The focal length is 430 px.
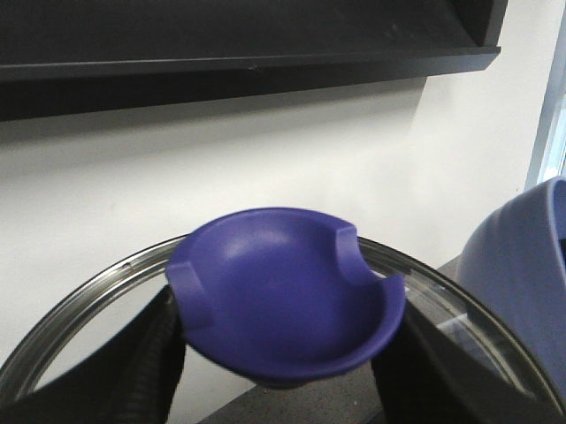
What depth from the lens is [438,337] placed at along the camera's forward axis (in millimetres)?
87

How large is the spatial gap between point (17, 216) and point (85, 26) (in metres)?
0.12

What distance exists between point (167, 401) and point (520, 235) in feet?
0.53

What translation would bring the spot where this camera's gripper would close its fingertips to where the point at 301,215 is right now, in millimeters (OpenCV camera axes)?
(6, -27, 13)

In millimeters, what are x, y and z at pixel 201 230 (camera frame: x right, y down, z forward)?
(-23, 10, 124)

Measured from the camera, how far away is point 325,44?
0.30 meters

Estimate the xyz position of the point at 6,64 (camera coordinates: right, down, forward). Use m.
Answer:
(-0.108, -0.050, 0.171)

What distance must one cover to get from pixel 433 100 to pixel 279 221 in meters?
0.44

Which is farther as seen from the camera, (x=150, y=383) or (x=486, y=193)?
(x=486, y=193)

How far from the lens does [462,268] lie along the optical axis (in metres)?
0.21

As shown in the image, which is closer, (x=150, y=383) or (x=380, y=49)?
(x=150, y=383)

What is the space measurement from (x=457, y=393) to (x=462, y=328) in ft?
0.32

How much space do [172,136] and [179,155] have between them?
0.01 m

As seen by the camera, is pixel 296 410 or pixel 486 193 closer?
pixel 296 410

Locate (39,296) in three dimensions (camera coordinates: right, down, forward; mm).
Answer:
(-149, 62, 268)

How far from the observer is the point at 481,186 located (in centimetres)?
68.1

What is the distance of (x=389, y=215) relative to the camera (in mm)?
521

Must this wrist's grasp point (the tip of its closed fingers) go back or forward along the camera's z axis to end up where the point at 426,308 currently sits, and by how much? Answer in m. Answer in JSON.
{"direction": "forward", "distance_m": 0.054}

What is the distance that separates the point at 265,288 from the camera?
11.5 cm

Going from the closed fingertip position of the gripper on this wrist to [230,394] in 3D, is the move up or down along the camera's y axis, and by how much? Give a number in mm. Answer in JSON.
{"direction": "down", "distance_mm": 159}

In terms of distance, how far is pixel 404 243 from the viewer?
565 mm

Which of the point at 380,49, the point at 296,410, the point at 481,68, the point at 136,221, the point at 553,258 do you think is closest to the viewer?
the point at 553,258

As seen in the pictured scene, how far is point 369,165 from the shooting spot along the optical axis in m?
0.47

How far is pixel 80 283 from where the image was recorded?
0.933 ft

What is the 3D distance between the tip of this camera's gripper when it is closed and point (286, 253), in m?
0.02

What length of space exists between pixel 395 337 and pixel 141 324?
5.3cm

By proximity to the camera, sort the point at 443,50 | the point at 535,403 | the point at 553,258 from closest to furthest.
the point at 535,403 → the point at 553,258 → the point at 443,50
